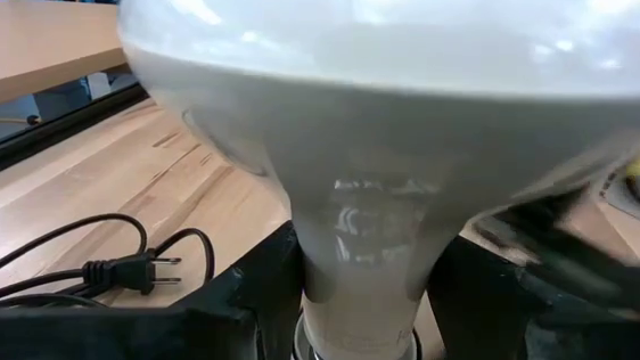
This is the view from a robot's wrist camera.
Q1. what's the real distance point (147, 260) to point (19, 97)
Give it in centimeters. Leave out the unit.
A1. 43.6

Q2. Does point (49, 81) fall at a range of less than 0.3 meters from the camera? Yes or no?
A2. No

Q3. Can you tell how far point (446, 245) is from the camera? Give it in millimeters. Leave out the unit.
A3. 80

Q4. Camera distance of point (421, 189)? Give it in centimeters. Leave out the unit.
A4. 6.4

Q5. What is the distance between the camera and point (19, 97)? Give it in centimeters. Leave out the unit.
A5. 50.1

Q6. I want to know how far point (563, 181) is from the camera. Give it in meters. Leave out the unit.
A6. 0.061

